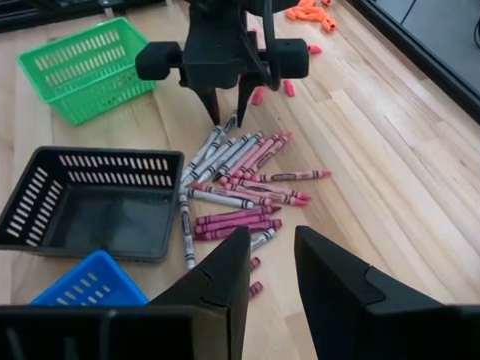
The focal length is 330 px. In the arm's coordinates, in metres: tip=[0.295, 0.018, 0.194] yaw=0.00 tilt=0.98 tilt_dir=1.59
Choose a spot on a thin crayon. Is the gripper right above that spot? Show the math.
Thin crayon: at (217, 218)
Going straight down, the gripper lands at: (263, 343)
Error right in the picture ~ -0.046 m
Error up in the picture ~ 0.119 m
Picture right, in the arm's axes = (cos(yaw), sin(yaw)) = (cos(0.00), sin(0.00)) = (1.000, 0.000)
Picture up, in the arm's axes = (-sin(yaw), cos(yaw)) = (0.000, 1.000)
Move = error right * picture right + error up * picture up = -0.046 * (1.000, 0.000) + 0.119 * (0.000, 1.000) = (-0.046, 0.119) m
Target = tip + move = (0.295, 0.018) + (-0.046, 0.119) = (0.249, 0.137) m
Distance to move = sqrt((-0.046)**2 + 0.119**2) = 0.128 m
Lined up (within 0.02 m)? 0.128 >= 0.02, so no
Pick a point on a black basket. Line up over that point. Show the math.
Black basket: at (92, 203)
Going straight down, the gripper lands at: (263, 343)
Error right in the picture ~ -0.185 m
Error up in the picture ~ 0.139 m
Picture right, in the arm's axes = (cos(yaw), sin(yaw)) = (cos(0.00), sin(0.00)) = (1.000, 0.000)
Picture up, in the arm's axes = (-sin(yaw), cos(yaw)) = (0.000, 1.000)
Move = error right * picture right + error up * picture up = -0.185 * (1.000, 0.000) + 0.139 * (0.000, 1.000) = (-0.185, 0.139) m
Target = tip + move = (0.295, 0.018) + (-0.185, 0.139) = (0.110, 0.157) m
Distance to move = sqrt((-0.185)**2 + 0.139**2) = 0.231 m
Lined up already (within 0.02 m)? 0.231 >= 0.02, so no
